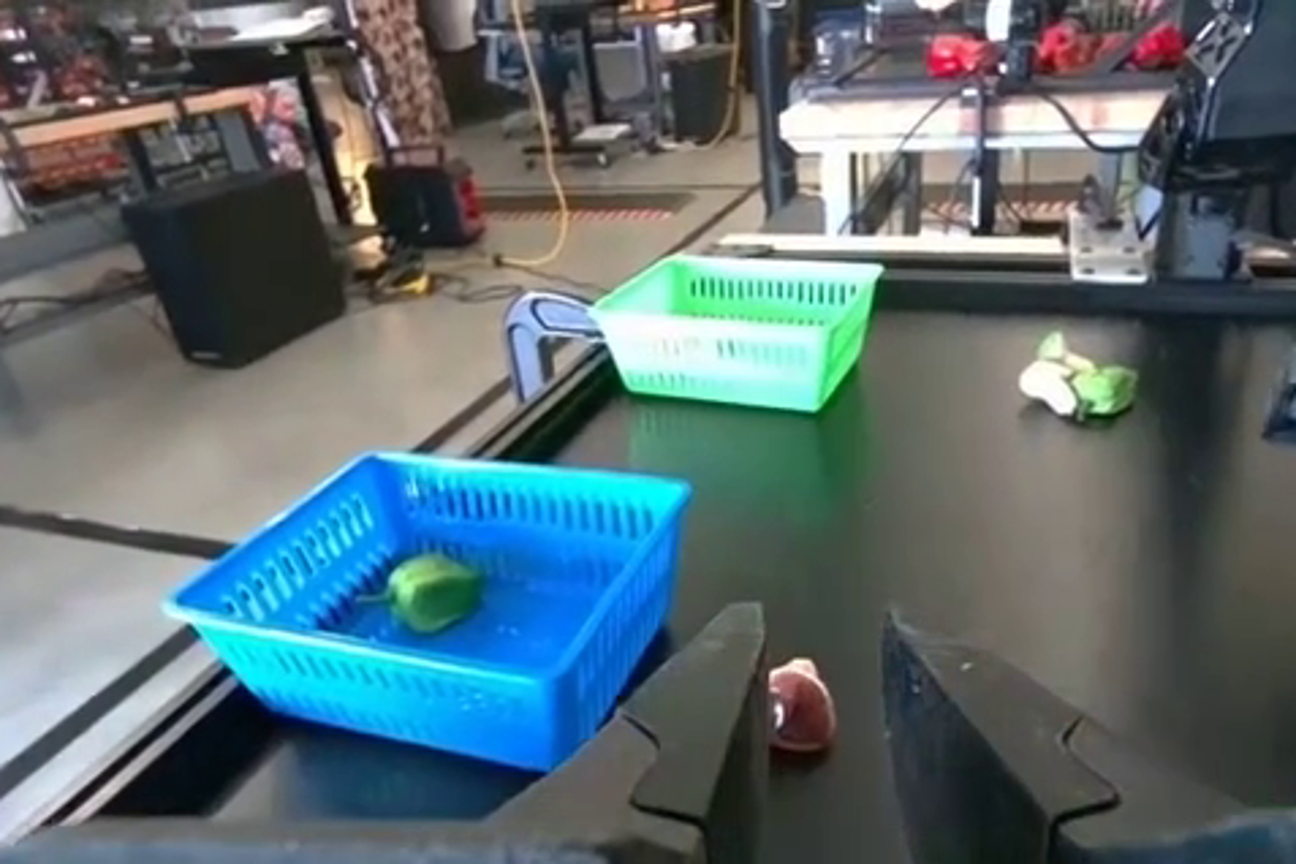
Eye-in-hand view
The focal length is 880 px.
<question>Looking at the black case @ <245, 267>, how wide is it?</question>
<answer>0.623 m</answer>
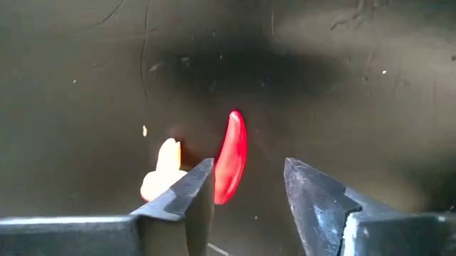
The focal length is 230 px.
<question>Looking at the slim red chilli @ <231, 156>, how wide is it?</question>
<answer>0.017 m</answer>
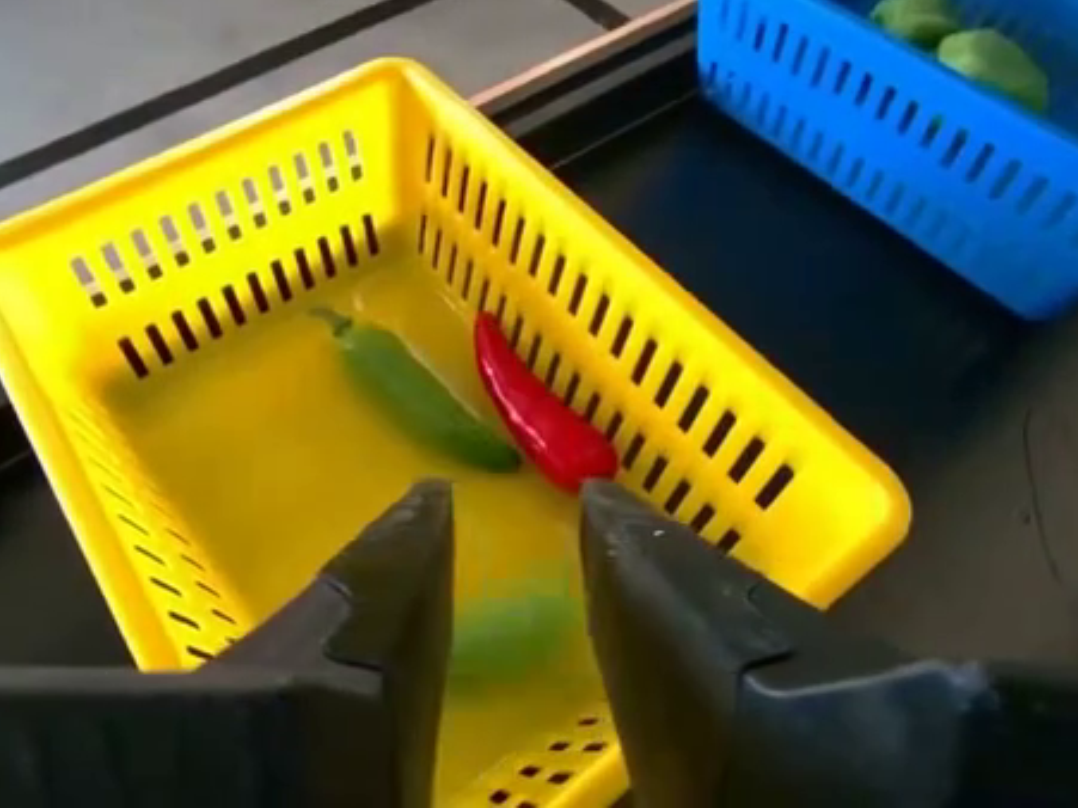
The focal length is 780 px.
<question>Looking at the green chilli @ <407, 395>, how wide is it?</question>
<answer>0.016 m</answer>
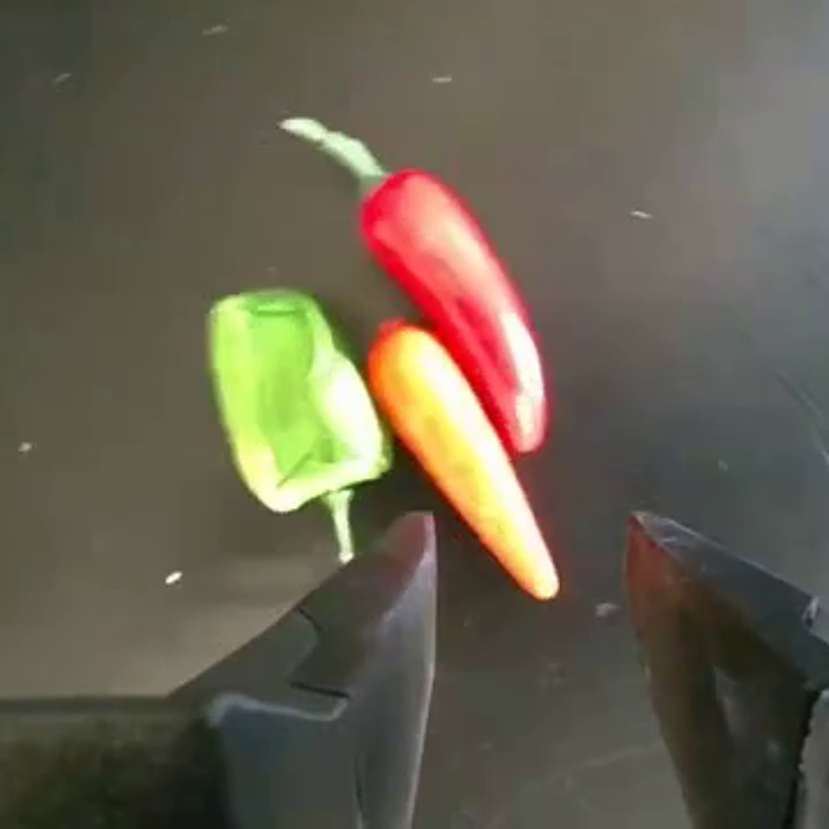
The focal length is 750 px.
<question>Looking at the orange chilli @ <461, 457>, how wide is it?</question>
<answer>0.014 m</answer>
